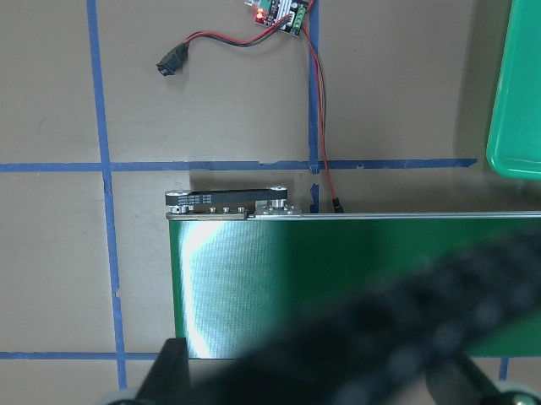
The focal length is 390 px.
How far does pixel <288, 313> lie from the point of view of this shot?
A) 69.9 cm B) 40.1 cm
B
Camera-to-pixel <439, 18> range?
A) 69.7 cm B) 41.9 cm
B
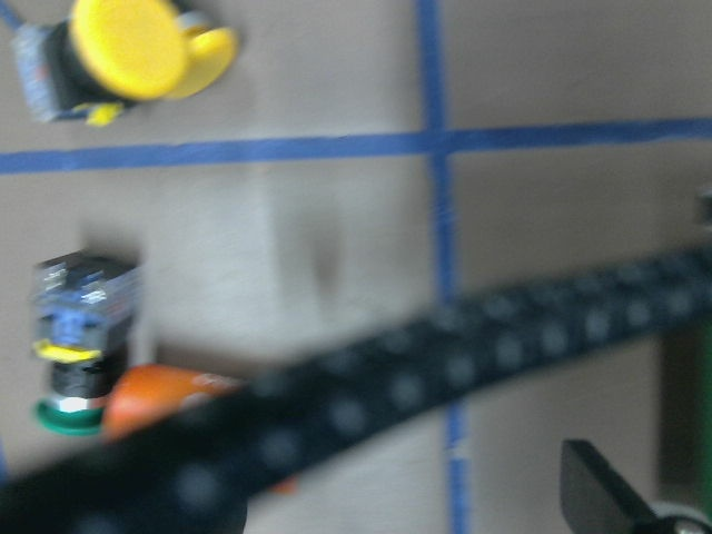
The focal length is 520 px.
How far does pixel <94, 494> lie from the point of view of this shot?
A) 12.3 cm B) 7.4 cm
A
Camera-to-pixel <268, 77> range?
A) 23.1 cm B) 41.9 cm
A
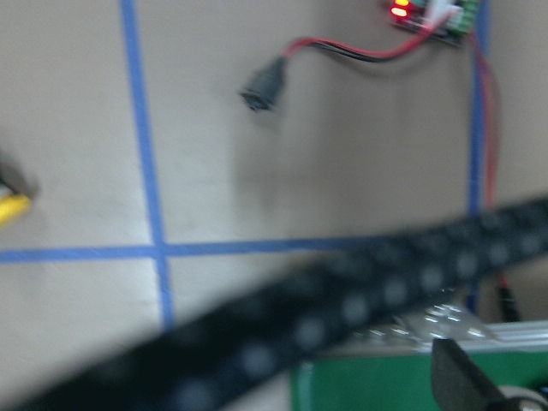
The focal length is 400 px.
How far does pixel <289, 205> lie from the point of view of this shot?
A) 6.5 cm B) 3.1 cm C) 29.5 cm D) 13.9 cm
C
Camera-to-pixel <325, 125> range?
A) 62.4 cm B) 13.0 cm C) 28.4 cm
C
